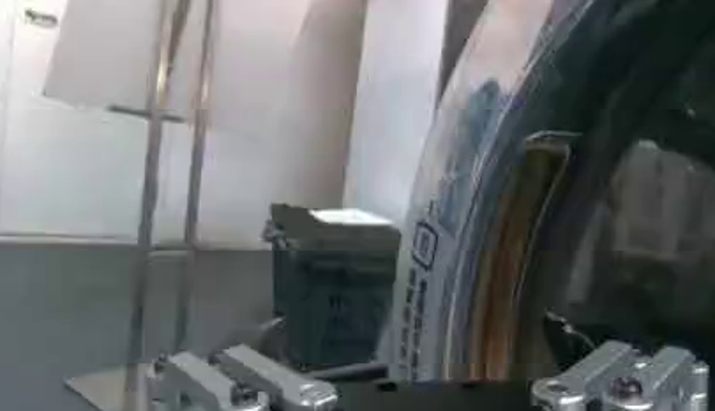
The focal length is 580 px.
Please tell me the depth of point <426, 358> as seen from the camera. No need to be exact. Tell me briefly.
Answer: The distance between the lens and point <426, 358> is 28 centimetres.
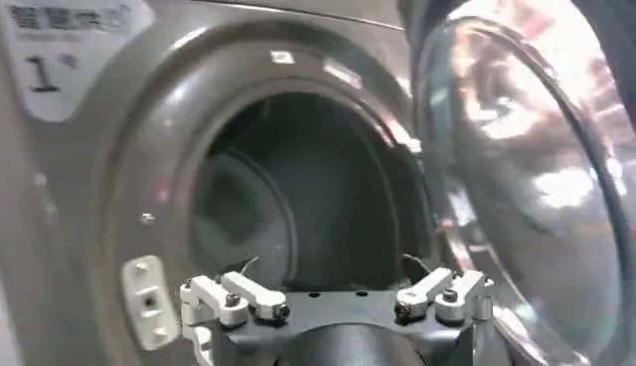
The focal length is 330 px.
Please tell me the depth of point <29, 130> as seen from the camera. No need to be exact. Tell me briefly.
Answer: The distance between the lens and point <29, 130> is 28 centimetres.
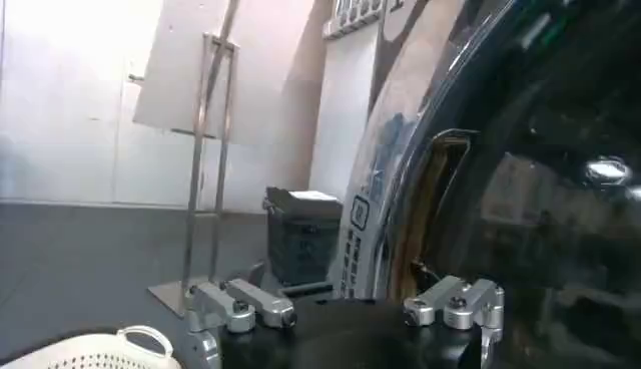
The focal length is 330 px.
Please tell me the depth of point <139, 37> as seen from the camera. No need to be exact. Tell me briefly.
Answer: The distance between the lens and point <139, 37> is 284 centimetres.
